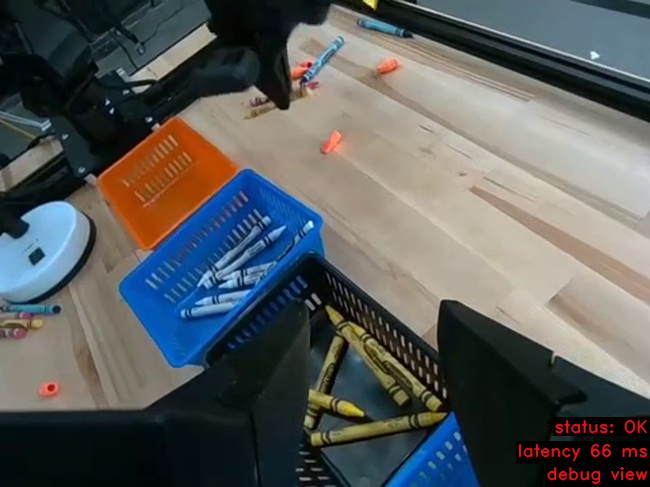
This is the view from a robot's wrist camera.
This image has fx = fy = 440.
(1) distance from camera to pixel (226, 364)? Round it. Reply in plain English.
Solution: Somewhere near 0.07m.
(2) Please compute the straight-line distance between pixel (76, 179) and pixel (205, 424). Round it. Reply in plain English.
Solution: That's roughly 0.63m.
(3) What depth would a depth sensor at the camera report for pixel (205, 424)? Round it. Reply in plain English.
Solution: The camera is 0.04m from pixel (205, 424).
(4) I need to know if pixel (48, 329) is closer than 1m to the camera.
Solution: yes
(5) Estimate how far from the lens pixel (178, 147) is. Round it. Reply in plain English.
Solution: It's 0.51m away.
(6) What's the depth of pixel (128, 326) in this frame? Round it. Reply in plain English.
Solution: Approximately 0.43m.
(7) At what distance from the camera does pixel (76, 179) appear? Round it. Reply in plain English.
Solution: About 0.58m.
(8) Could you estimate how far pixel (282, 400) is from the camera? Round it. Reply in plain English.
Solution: Close to 0.07m.
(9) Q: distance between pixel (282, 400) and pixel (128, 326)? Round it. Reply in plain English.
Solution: That's roughly 0.40m.
